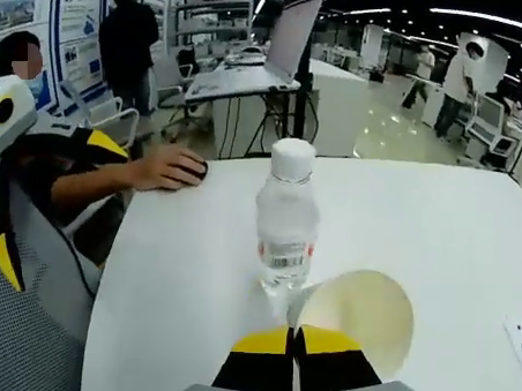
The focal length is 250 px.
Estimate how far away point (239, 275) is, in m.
0.297
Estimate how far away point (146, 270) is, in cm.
28.1
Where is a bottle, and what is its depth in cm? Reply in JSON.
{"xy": [285, 201], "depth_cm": 18.9}
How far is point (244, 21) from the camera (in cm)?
355.5
